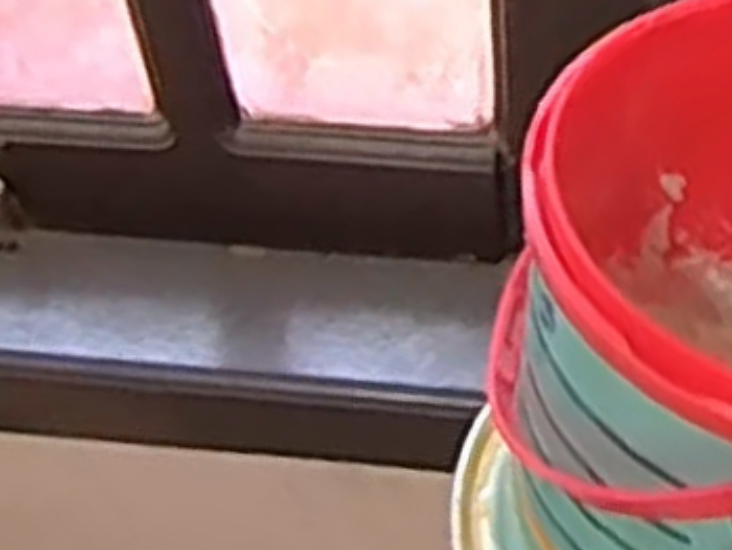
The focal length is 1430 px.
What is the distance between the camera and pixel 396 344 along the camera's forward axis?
0.669 metres

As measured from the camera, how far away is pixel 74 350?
0.704 m

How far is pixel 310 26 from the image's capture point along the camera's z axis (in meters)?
0.626

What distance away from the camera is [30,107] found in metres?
0.684

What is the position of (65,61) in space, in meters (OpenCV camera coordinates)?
(-0.138, -0.098, 0.669)

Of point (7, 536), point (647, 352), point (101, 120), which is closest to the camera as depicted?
point (647, 352)

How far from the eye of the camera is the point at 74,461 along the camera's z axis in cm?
85.9

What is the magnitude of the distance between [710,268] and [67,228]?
14.19 inches

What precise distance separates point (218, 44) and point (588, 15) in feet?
0.553

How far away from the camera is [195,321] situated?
0.712 meters

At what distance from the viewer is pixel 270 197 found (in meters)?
0.702

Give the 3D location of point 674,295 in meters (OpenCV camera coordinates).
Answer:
(0.108, 0.007, 0.497)

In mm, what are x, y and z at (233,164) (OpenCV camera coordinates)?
(-63, -52, 683)

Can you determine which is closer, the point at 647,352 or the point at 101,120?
the point at 647,352

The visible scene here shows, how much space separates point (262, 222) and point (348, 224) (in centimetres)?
4.3

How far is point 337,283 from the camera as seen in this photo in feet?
2.318

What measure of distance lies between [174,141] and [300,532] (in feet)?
0.993

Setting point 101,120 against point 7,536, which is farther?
point 7,536

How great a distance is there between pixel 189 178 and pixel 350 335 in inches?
4.32

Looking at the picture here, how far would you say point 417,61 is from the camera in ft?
2.060

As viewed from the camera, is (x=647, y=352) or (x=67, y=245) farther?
(x=67, y=245)

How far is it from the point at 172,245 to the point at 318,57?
0.467 ft

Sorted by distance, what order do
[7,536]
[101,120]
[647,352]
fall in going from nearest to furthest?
[647,352], [101,120], [7,536]
